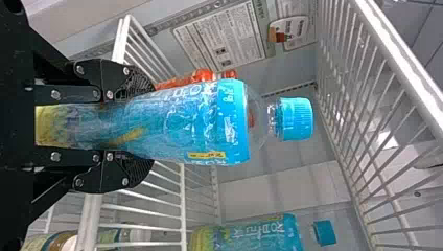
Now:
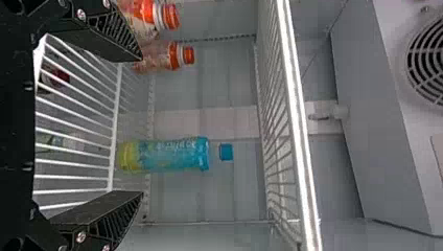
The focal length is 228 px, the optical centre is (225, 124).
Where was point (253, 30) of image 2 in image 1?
[312, 79]
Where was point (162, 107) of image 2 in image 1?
[226, 177]
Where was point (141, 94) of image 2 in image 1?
[203, 167]
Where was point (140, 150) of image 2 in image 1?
[215, 241]
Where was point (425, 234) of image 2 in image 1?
out of view
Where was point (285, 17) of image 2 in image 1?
[397, 51]
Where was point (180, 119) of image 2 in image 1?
[248, 190]
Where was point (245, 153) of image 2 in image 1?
[337, 223]
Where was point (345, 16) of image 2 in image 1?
[426, 37]
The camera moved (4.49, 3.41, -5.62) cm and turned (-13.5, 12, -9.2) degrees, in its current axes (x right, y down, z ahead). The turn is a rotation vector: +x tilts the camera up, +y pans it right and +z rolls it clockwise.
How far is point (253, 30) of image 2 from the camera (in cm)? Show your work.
Same point in image 1: (312, 79)
Lens distortion: small
With the camera's turn undone = (312, 79) rotated by (13.5, -12, 9.2) degrees = (275, 35)
Parallax in x = 275 − 253 = 22 px
Pixels from centre = 275 − 225 = 50 px
Depth = (focal length × move right − pixels from centre × move ahead) / parallax = (228 × 4.49 − 50 × (-5.62)) / 22 = (1023.72 − (-281)) / 22 = 1304.72 / 22 = 59.3 cm
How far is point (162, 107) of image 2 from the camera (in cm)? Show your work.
Same point in image 1: (226, 177)
Lens distortion: small
With the camera's turn undone = (226, 177) rotated by (13.5, -12, 9.2) degrees = (174, 119)
Parallax in x = 174 − 162 = 12 px
Pixels from centre = 174 − 225 = -51 px
Depth = (focal length × move right − pixels from centre × move ahead) / parallax = (228 × 4.49 − (-51) × (-5.62)) / 12 = (1023.72 − 286.62) / 12 = 737.1 / 12 = 61.4 cm
